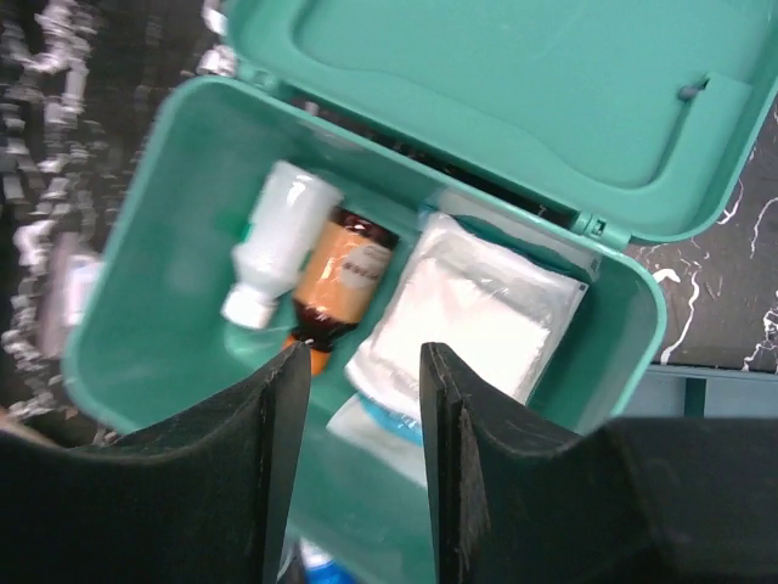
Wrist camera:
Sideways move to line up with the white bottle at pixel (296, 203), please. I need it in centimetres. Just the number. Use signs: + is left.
+4.3
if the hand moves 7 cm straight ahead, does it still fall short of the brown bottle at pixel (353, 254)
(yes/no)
yes
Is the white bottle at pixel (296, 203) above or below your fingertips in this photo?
above
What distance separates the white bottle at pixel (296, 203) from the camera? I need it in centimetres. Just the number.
27.4
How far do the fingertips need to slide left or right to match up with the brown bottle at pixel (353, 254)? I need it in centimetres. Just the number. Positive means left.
+1.1
